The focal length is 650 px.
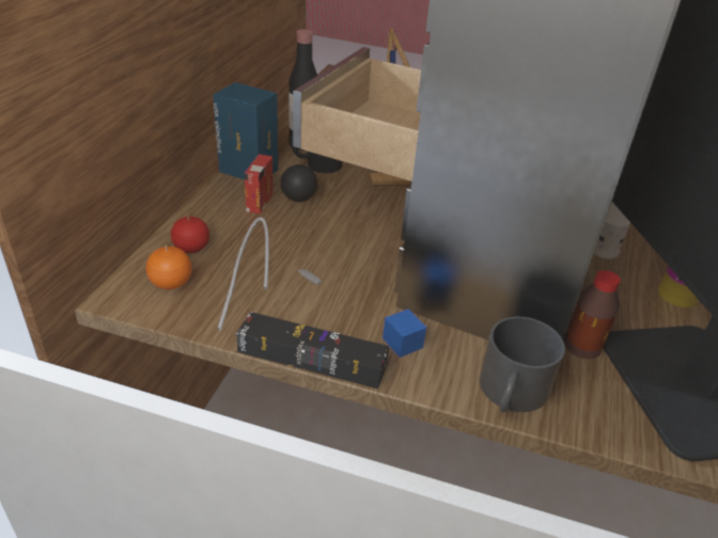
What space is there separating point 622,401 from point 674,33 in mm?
485

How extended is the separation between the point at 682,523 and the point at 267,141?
48.50 inches

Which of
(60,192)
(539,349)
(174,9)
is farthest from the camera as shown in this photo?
(174,9)

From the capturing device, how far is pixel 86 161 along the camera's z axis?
0.973 metres

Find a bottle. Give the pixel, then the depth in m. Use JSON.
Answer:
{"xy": [593, 316], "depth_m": 0.857}

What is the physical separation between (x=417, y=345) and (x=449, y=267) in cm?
11.4

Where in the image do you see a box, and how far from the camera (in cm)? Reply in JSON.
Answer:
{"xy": [245, 127], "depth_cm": 116.0}

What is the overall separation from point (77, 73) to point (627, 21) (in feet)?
2.334

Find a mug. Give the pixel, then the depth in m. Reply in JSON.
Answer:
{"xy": [518, 378], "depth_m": 0.784}

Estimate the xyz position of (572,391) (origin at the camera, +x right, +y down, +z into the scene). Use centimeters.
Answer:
(27.8, 15.9, 85.1)

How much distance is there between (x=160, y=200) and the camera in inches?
47.45

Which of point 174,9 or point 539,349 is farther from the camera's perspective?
point 174,9

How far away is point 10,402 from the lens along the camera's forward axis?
0.713 metres

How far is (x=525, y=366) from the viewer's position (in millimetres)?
770

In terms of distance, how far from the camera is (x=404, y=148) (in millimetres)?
836

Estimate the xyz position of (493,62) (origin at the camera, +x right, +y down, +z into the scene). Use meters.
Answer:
(0.145, -0.224, 0.708)

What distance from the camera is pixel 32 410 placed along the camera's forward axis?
2.321 ft

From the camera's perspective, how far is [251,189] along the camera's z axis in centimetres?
111.3

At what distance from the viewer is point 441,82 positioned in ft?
2.448
